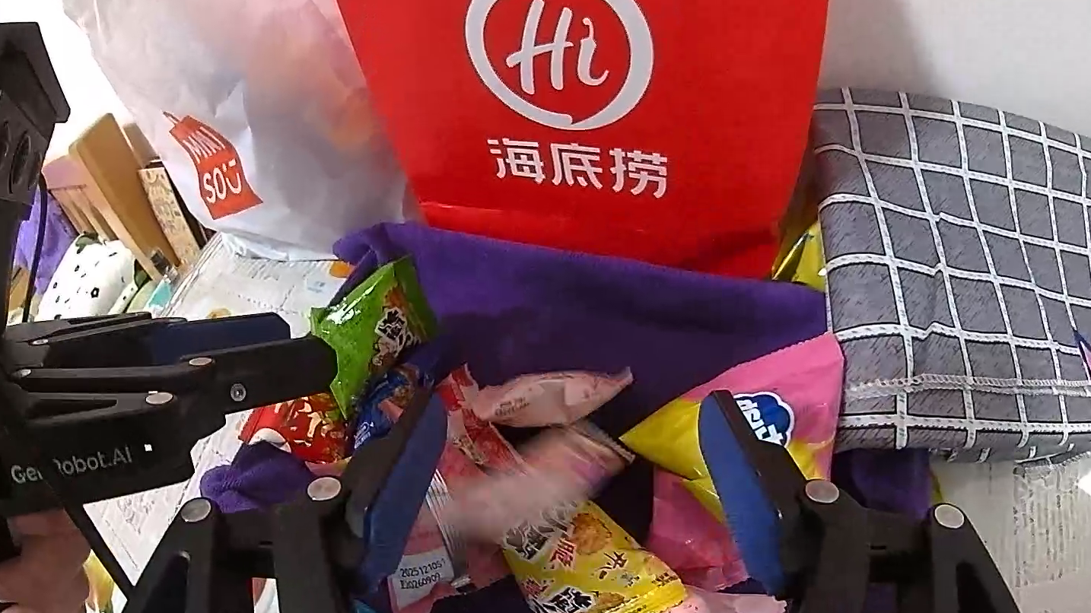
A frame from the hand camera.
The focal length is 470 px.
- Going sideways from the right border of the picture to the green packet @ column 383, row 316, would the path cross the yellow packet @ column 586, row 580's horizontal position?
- yes
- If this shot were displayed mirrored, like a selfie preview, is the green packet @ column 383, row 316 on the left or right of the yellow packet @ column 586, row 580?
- right
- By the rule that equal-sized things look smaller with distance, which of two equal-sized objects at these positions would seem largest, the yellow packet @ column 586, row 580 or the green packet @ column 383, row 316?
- the yellow packet
